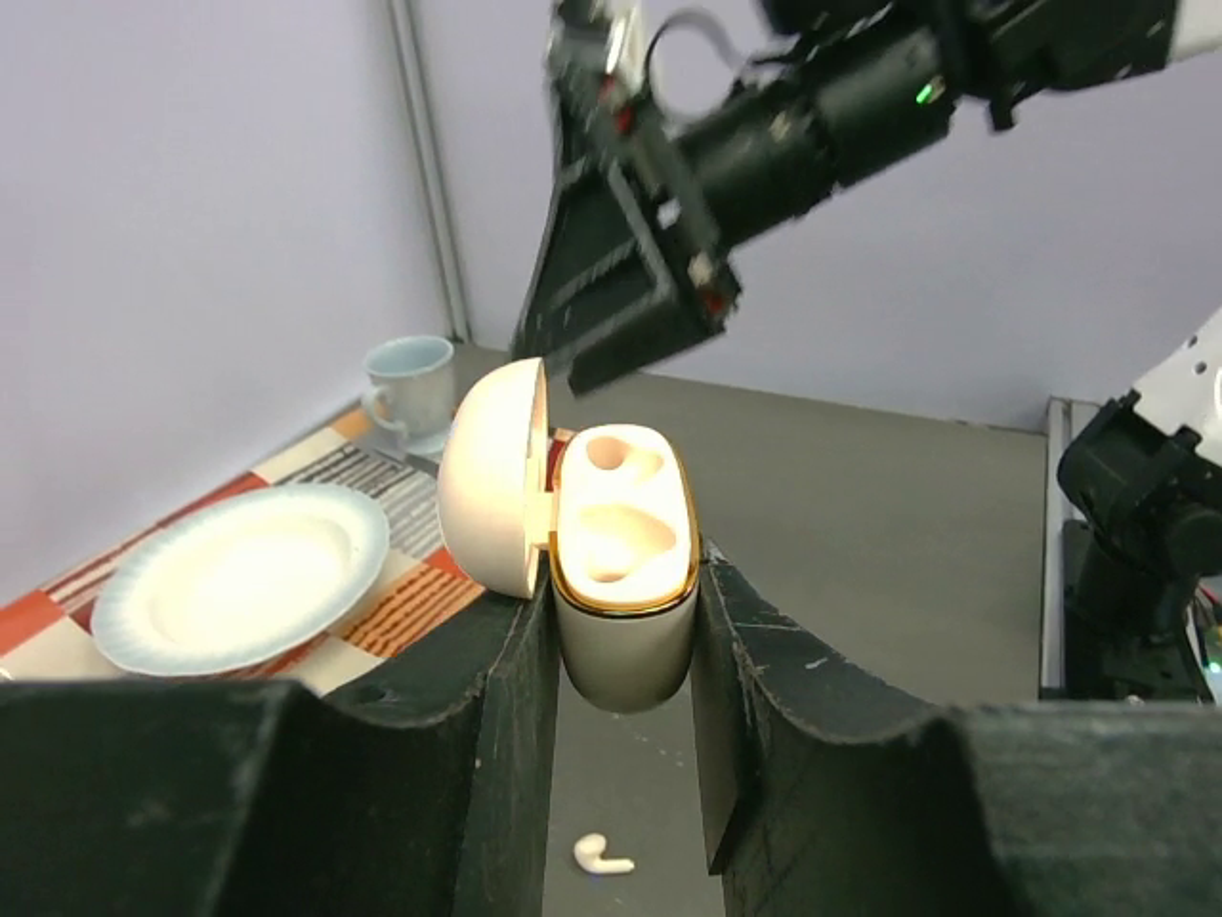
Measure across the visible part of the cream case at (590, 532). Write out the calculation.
Actual size ≈ 5.0 cm
Opposite edges: (465, 400), (691, 638)
Apparent size = √((691 − 465)² + (638 − 400)²) = 328 px
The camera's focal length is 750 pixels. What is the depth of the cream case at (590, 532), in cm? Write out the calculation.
Depth = focal length × actual size / apparent size = 750 × 5.0 / 328 = 11.4 cm
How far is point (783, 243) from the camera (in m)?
0.776
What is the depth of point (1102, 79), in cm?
28.4
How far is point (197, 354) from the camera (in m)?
0.703
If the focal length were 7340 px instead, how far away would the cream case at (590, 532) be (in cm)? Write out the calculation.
Depth = focal length × actual size / apparent size = 7340 × 5.0 / 328 = 111.9 cm
